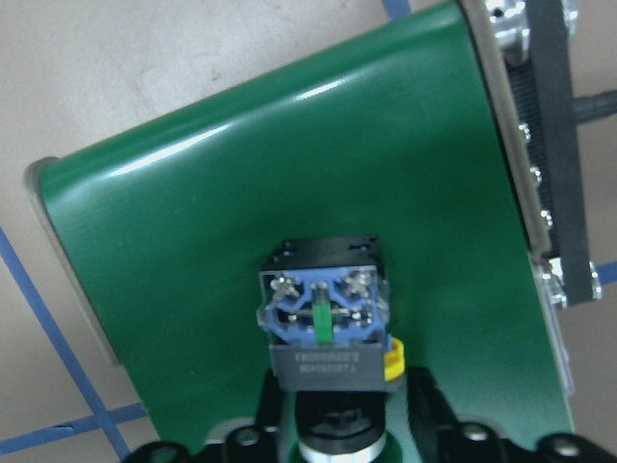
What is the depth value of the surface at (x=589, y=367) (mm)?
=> 221 millimeters
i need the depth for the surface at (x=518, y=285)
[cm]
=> 14.4 centimeters
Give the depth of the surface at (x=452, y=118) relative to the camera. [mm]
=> 132 millimeters
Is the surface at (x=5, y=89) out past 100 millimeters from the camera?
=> yes
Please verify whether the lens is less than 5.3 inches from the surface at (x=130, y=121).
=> no
